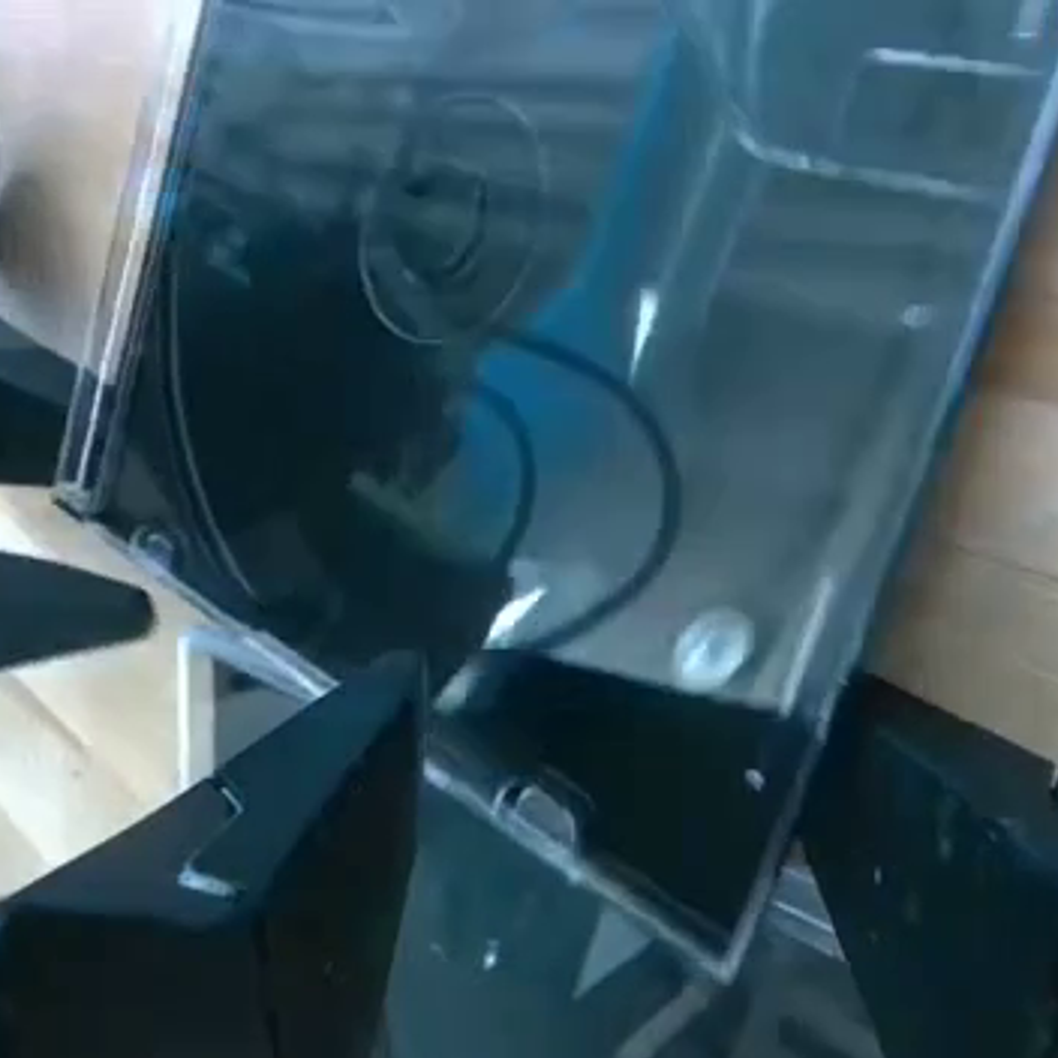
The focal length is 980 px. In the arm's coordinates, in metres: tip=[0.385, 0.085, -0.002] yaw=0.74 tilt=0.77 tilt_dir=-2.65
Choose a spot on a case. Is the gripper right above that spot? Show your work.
Case: pixel (560, 259)
Going straight down, the gripper lands at: (625, 709)
Gap right in the image ~ -0.011 m
Gap up in the image ~ 0.048 m
Image right, in the arm's axes = (cos(yaw), sin(yaw)) = (cos(0.74), sin(0.74)) = (0.738, 0.674)
Image up, in the arm's axes = (-sin(yaw), cos(yaw)) = (-0.674, 0.738)
Move = gap right * image right + gap up * image up = -0.011 * (0.738, 0.674) + 0.048 * (-0.674, 0.738) = (-0.040, 0.028) m
Goal = tip + move = (0.385, 0.085) + (-0.040, 0.028) = (0.345, 0.113) m
Length of the move = sqrt((-0.040)**2 + 0.028**2) = 0.049 m
Lined up (within 0.02 m)? 0.049 >= 0.02, so no
